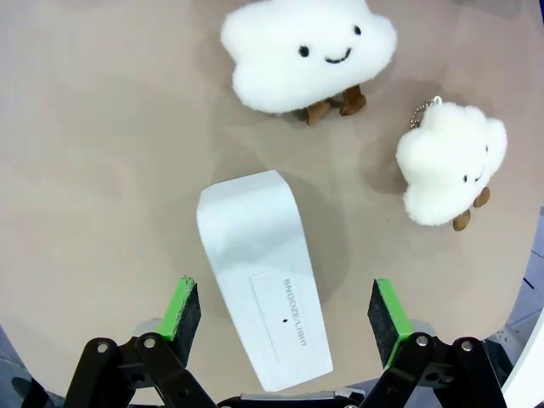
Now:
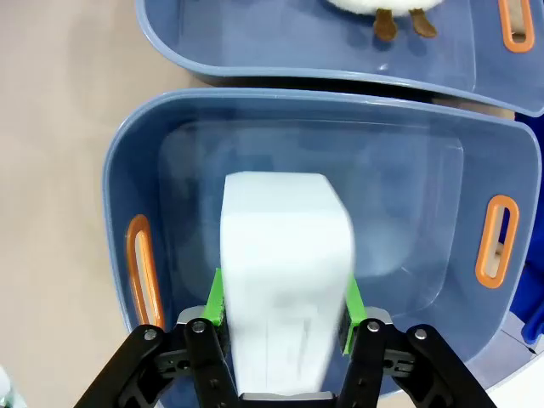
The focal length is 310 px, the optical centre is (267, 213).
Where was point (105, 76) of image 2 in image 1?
out of view
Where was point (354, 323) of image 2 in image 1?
on the gripper
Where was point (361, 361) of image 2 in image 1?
on the gripper
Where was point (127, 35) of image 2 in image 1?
out of view
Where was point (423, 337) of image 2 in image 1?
on the gripper
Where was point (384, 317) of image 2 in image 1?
on the gripper
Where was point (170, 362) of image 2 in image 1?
on the gripper
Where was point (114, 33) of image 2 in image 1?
out of view
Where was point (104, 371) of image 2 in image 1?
on the gripper
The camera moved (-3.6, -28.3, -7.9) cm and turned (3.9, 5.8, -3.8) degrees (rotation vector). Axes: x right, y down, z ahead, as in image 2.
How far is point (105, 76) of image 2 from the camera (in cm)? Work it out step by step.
In image 1: out of view, so can't triangulate
Depth ≈ 15.2 cm
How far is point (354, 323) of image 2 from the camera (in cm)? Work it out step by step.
In image 1: it moves with the camera, so can't triangulate
Depth ≈ 11.1 cm
